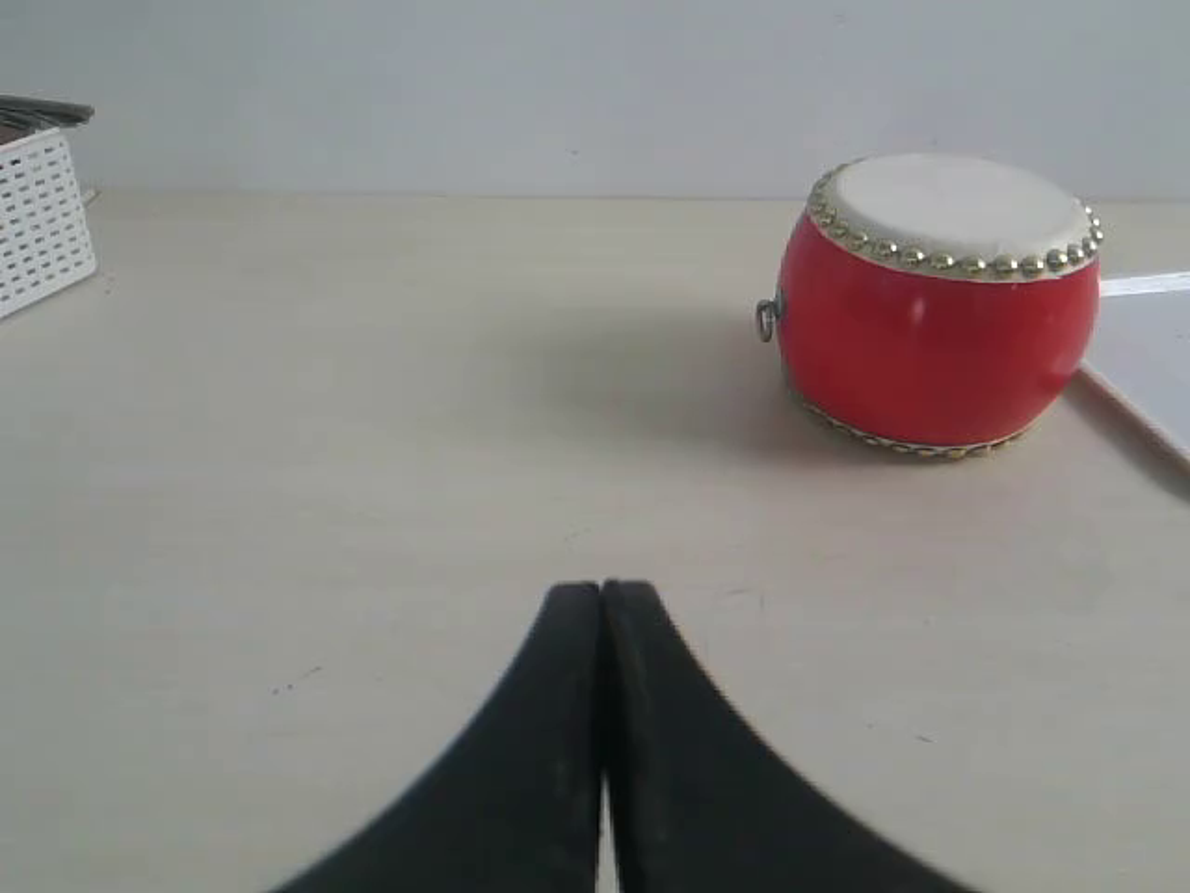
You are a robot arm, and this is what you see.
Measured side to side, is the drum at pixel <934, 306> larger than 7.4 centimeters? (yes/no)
yes

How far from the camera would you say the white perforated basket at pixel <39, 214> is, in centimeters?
roughly 51.7 centimeters

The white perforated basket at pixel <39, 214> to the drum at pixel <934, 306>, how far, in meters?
roughly 0.474 meters

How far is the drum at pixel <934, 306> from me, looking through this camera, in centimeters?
roughly 36.9 centimeters

